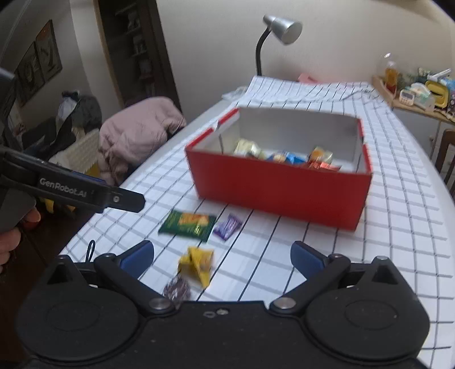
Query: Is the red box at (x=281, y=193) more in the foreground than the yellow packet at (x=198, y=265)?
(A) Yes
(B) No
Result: B
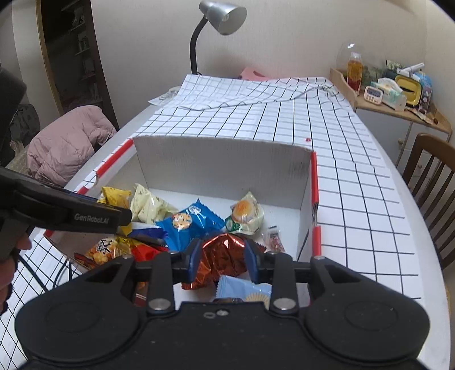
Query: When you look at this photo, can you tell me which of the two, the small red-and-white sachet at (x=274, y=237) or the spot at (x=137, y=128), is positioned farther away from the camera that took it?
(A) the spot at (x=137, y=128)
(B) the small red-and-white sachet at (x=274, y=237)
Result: A
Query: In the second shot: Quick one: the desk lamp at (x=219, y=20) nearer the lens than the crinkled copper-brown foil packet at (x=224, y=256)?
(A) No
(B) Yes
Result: A
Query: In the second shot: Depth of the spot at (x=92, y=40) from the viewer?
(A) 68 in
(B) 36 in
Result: A
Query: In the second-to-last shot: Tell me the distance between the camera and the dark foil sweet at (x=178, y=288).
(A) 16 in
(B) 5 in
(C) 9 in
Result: C
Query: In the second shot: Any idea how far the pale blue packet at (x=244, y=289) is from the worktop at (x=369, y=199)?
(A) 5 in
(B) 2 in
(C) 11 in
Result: C
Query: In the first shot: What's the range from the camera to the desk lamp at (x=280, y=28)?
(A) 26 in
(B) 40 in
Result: A
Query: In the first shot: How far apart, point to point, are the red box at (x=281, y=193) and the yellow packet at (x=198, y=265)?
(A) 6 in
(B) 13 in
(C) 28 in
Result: A
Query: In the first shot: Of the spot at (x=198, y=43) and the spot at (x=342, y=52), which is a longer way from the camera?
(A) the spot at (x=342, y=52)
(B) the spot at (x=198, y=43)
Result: B
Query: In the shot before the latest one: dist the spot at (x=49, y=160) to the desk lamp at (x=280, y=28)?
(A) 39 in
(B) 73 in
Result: B
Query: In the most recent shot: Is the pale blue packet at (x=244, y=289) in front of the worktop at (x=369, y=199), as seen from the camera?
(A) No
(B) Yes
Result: B
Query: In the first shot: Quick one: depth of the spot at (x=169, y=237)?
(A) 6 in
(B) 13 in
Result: B
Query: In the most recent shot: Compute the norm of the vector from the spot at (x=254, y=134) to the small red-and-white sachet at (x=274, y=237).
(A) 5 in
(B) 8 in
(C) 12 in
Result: C
